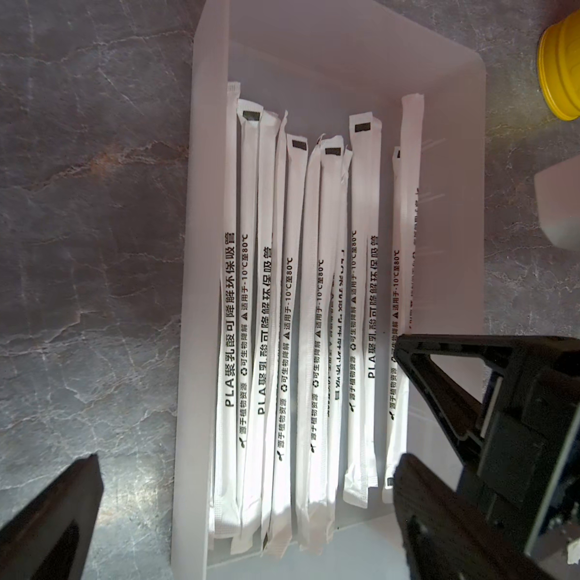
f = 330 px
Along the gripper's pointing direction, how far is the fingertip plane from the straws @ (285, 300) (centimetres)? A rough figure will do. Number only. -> 11
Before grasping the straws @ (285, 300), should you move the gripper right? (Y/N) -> Y
